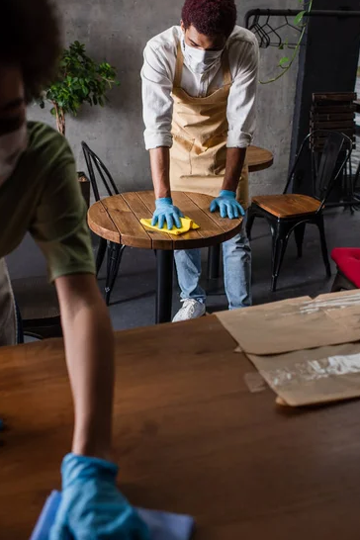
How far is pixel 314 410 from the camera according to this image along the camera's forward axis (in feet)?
3.45

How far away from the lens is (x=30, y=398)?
1.06 m

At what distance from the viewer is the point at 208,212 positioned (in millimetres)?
2391

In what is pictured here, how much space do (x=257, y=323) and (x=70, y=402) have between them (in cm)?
48

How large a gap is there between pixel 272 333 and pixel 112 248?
6.08 feet

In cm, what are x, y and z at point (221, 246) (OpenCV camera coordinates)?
(26, -15, 352)

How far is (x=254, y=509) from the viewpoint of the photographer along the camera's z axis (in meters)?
0.84

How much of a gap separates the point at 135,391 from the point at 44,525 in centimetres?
35

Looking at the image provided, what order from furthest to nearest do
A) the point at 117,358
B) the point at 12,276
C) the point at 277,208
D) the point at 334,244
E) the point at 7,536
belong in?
the point at 334,244, the point at 277,208, the point at 12,276, the point at 117,358, the point at 7,536

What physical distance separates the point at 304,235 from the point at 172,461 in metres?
3.40

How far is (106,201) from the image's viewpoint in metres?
2.52

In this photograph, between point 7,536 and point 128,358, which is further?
point 128,358

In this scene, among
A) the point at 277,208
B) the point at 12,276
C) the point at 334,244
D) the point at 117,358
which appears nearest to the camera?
the point at 117,358

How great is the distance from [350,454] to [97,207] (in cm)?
174

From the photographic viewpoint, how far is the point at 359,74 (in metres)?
4.86

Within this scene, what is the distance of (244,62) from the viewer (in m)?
2.50

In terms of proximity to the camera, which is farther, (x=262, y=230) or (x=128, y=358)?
(x=262, y=230)

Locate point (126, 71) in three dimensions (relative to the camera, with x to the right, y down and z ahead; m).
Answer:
(-0.39, -1.42, 3.93)

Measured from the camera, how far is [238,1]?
401 centimetres

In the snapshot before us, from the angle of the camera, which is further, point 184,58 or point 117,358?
point 184,58

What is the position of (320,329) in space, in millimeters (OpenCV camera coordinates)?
(326, 138, 1282)

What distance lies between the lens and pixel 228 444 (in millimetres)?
969

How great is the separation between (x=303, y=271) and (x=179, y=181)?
124 cm
